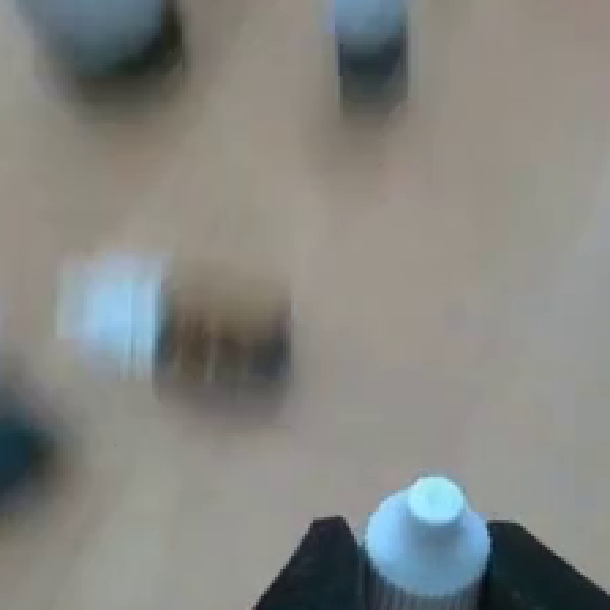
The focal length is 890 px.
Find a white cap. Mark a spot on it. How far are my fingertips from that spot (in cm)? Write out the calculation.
Where the fingertips would meet: pixel (424, 554), depth ≈ 11.0 cm
White cap: pixel (428, 540), depth ≈ 9.2 cm
Ahead = object depth - fingertip depth = 9.2 - 11.0 = -1.8 cm
Right of the fingertips ≈ -0.1 cm
Down from the fingertips ≈ -0.5 cm
Total distance = sqrt(ahead^2 + right^2 + down^2) = sqrt((-1.8)^2 + (-0.1)^2 + (-0.5)^2) = 1.9 cm
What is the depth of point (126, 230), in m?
0.20
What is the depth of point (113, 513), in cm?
17.9
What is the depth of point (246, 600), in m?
0.17
